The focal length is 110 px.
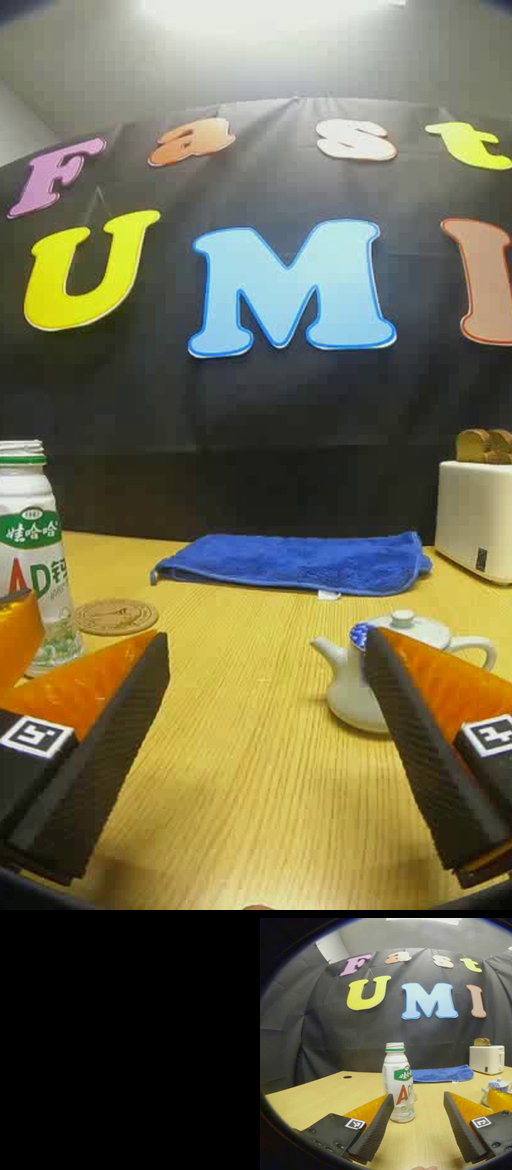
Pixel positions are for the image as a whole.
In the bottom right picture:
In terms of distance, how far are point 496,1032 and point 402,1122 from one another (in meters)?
0.84

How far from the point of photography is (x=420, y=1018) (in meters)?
0.66

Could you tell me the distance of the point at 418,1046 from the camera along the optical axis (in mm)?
657

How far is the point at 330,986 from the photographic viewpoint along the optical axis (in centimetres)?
87.9

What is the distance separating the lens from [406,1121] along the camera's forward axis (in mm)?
195

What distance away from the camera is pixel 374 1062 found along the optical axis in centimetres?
72.2

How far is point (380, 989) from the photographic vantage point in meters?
0.74

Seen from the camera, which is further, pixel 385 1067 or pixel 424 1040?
pixel 424 1040

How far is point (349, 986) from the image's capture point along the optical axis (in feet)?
2.67

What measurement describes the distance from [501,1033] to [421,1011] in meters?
0.59

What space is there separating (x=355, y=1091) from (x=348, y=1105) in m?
0.13

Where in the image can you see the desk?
[307,1100]

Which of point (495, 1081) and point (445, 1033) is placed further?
point (445, 1033)

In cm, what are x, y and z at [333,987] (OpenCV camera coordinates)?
(-54.5, -59.0, 86.4)

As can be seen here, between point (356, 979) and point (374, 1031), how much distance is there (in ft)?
1.93

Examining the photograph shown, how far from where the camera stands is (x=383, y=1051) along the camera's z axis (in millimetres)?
709

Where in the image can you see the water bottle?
(398,1082)

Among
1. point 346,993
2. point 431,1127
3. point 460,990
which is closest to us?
point 431,1127

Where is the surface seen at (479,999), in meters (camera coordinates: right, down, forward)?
(0.676, -0.408, 0.562)
